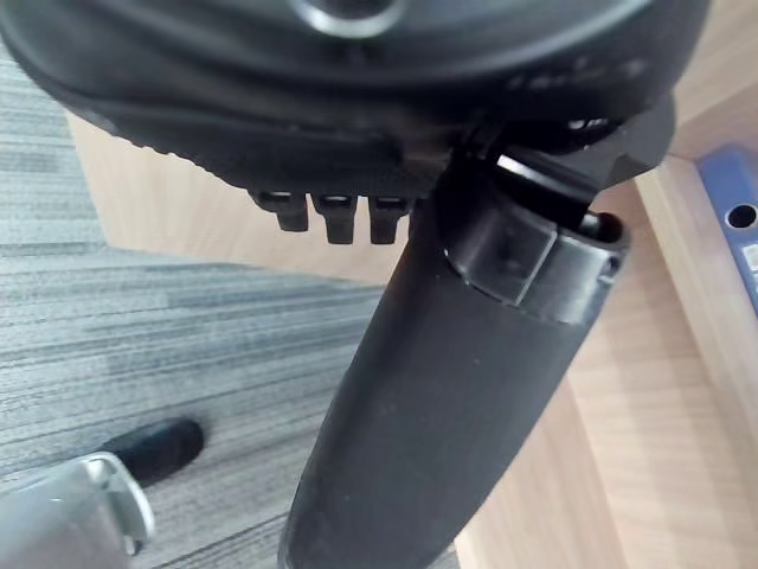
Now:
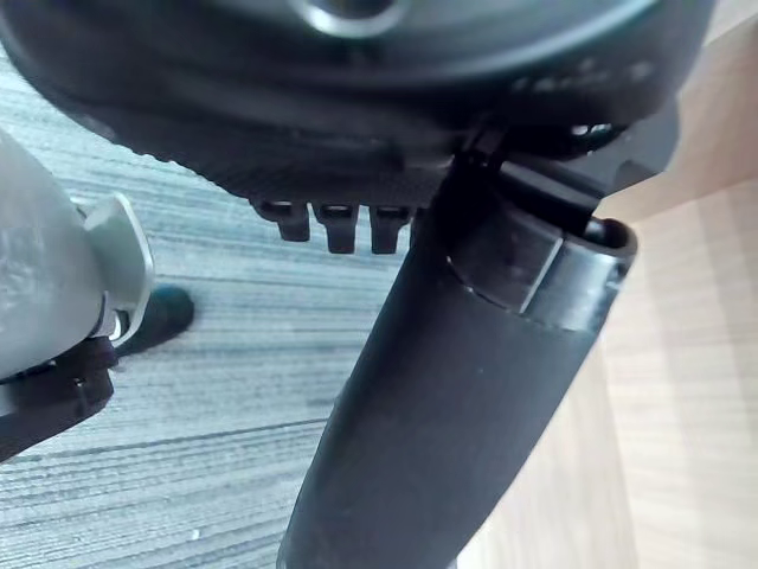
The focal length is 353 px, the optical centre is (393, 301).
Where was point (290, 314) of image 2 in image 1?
[284, 409]
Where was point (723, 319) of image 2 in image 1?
[657, 339]
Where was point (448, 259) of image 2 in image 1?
on the gripper
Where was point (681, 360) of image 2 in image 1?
[629, 375]
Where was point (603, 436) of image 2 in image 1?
[577, 445]
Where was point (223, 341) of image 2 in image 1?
[230, 450]
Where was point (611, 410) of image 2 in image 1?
[581, 420]
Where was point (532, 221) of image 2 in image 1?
on the gripper
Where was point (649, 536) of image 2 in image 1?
[627, 526]
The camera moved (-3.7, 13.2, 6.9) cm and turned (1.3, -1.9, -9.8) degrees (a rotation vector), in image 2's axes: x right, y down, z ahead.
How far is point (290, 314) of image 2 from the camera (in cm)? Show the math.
In image 1: (284, 409)
Lens distortion: small
With the camera's turn undone = (284, 409) rotated by (-1.3, 1.9, 9.8) degrees = (279, 397)
Parallax in y = 397 − 314 = 83 px
Pixels from centre = 397 − 301 = 96 px
Depth = (focal length × move down − pixels from centre × move ahead) ÷ parallax = (353 × 13.2 − 96 × 6.9) ÷ 83 = (4659.6 − 662.4) ÷ 83 = 3997.2 ÷ 83 = 48.2 cm
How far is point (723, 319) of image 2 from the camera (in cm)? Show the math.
In image 1: (657, 339)
Lens distortion: small
With the camera's turn undone = (657, 339) rotated by (-1.3, 1.9, 9.8) degrees = (665, 395)
Parallax in y = 395 − 319 = 76 px
Pixels from centre = 395 − 301 = 94 px
Depth = (focal length × move down − pixels from centre × move ahead) ÷ parallax = (353 × 13.2 − 94 × 6.9) ÷ 76 = (4659.6 − 648.6) ÷ 76 = 4011 ÷ 76 = 52.8 cm
